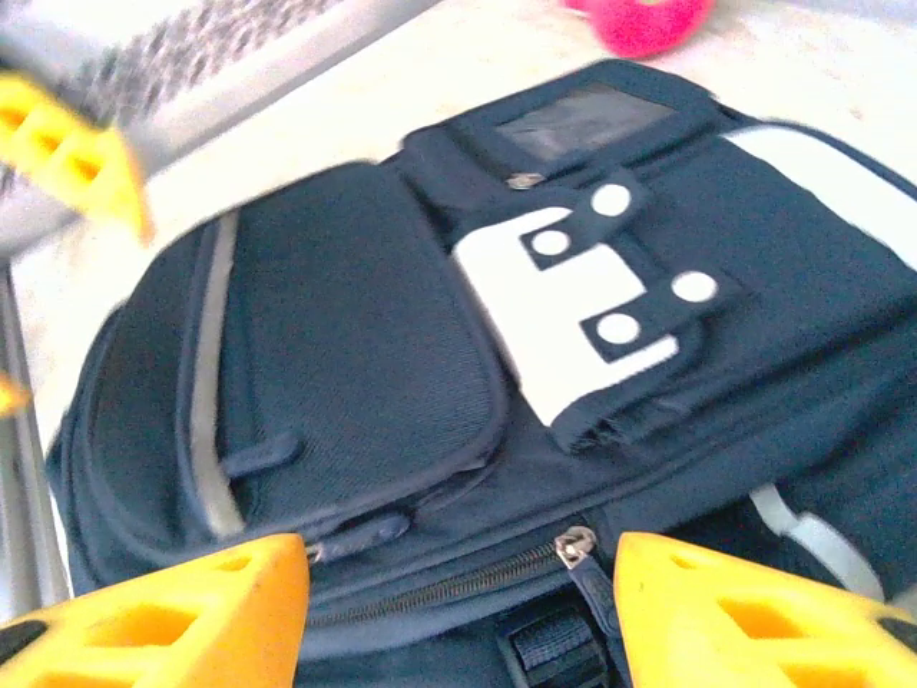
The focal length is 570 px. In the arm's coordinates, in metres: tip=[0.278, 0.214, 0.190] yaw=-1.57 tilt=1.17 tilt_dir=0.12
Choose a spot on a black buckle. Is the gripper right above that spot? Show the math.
Black buckle: pixel (549, 638)
Spot straight below the gripper: (534, 653)
Offset right in the image ≈ -0.002 m
Offset up in the image ≈ 0.013 m
Image right, in the arm's axes = (cos(yaw), sin(yaw)) = (cos(-1.57), sin(-1.57)) = (0.001, -1.000)
Image up, in the arm's axes = (-sin(yaw), cos(yaw)) = (1.000, 0.001)
Move = offset right × image right + offset up × image up = -0.002 × (0.001, -1.000) + 0.013 × (1.000, 0.001) = (0.013, 0.002) m
Target = tip + move = (0.278, 0.214) + (0.013, 0.002) = (0.291, 0.216) m
Distance to move = √(0.013² + 0.002²) = 0.013 m
Lined up (within 0.02 m)? 0.013 < 0.02, so yes
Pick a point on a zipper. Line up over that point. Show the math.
Zipper: pixel (570, 548)
Spot straight below the gripper: (534, 653)
Offset right in the image ≈ 0.010 m
Offset up in the image ≈ 0.036 m
Image right, in the arm's axes = (cos(yaw), sin(yaw)) = (cos(-1.57), sin(-1.57)) = (0.001, -1.000)
Image up, in the arm's axes = (-sin(yaw), cos(yaw)) = (1.000, 0.001)
Move = offset right × image right + offset up × image up = 0.010 × (0.001, -1.000) + 0.036 × (1.000, 0.001) = (0.036, -0.010) m
Target = tip + move = (0.278, 0.214) + (0.036, -0.010) = (0.314, 0.204) m
Distance to move = √(0.036² + (-0.010)²) = 0.037 m
Already lined up (within 0.02 m)? 0.037 ≥ 0.02, so no
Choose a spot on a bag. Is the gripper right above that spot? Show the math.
Bag: pixel (612, 307)
Spot straight below the gripper: (534, 653)
Offset right in the image ≈ 0.040 m
Offset up in the image ≈ 0.124 m
Image right, in the arm's axes = (cos(yaw), sin(yaw)) = (cos(-1.57), sin(-1.57)) = (0.001, -1.000)
Image up, in the arm's axes = (-sin(yaw), cos(yaw)) = (1.000, 0.001)
Move = offset right × image right + offset up × image up = 0.040 × (0.001, -1.000) + 0.124 × (1.000, 0.001) = (0.124, -0.040) m
Target = tip + move = (0.278, 0.214) + (0.124, -0.040) = (0.402, 0.174) m
Distance to move = √(0.124² + (-0.040)²) = 0.130 m
Lined up (within 0.02 m)? 0.130 ≥ 0.02, so no
